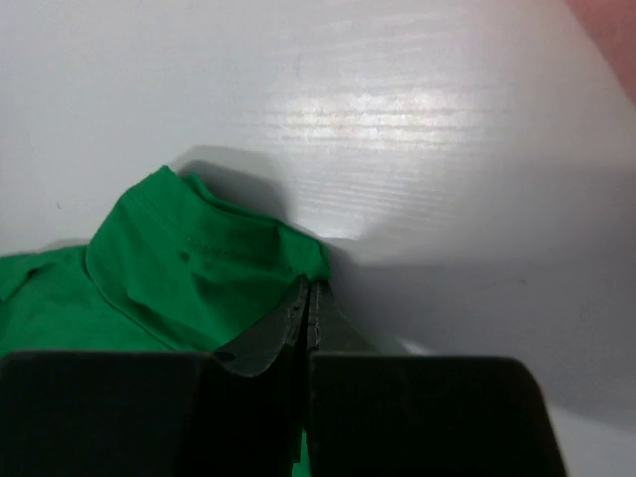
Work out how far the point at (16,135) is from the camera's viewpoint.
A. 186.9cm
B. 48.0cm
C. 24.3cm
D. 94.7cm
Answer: C
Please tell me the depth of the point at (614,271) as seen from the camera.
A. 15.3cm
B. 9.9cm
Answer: B
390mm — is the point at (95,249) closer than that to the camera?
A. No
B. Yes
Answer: B
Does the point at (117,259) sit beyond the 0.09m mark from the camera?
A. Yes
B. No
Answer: A
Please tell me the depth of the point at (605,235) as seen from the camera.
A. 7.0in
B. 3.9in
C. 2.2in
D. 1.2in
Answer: B
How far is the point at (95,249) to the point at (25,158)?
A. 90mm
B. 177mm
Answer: A
